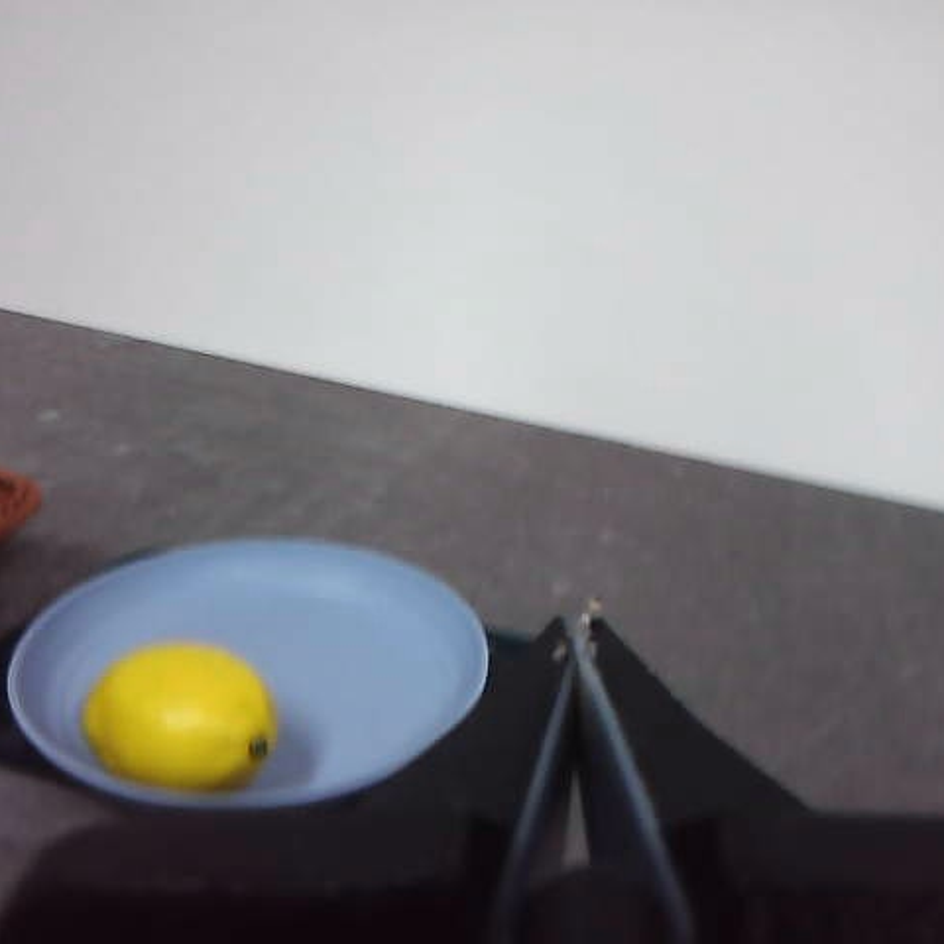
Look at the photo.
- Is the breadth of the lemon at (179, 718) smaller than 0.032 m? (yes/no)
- no
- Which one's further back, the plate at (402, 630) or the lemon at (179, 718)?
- The plate, it's more distant.
